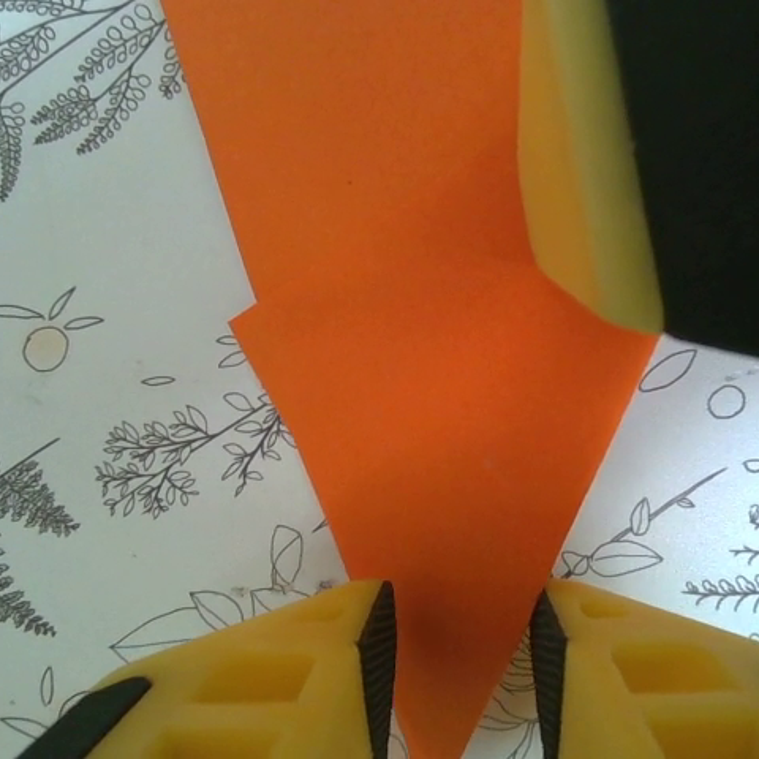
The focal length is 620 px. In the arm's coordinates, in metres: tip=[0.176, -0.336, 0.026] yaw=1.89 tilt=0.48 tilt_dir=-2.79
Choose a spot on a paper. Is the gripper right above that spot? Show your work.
Paper: at (120, 222)
Going straight down, the gripper lands at: (463, 582)
Offset right in the picture ~ -0.059 m
Offset up in the picture ~ 0.063 m
Picture right, in the arm's axes = (cos(yaw), sin(yaw)) = (cos(1.89), sin(1.89)) = (-0.314, 0.949)
Picture up, in the arm's axes = (-sin(yaw), cos(yaw)) = (-0.949, -0.314)
Move = offset right * picture right + offset up * picture up = -0.059 * (-0.314, 0.949) + 0.063 * (-0.949, -0.314) = (-0.041, -0.076) m
New position = tip + move = (0.176, -0.336) + (-0.041, -0.076) = (0.135, -0.412) m
Distance to move = sqrt((-0.041)**2 + (-0.076)**2) = 0.086 m
Lined up (within 0.02 m)? 0.086 >= 0.02, so no
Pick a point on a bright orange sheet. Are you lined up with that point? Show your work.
Bright orange sheet: at (451, 396)
Going straight down, the gripper lands at: (463, 582)
Offset right in the picture ~ -0.001 m
Offset up in the picture ~ 0.032 m
Picture right, in the arm's axes = (cos(yaw), sin(yaw)) = (cos(1.89), sin(1.89)) = (-0.314, 0.949)
Picture up, in the arm's axes = (-sin(yaw), cos(yaw)) = (-0.949, -0.314)
Move = offset right * picture right + offset up * picture up = -0.001 * (-0.314, 0.949) + 0.032 * (-0.949, -0.314) = (-0.030, -0.011) m
New position = tip + move = (0.176, -0.336) + (-0.030, -0.011) = (0.146, -0.347) m
Distance to move = sqrt((-0.030)**2 + (-0.011)**2) = 0.032 m
Lined up (within 0.02 m)? 0.032 >= 0.02, so no
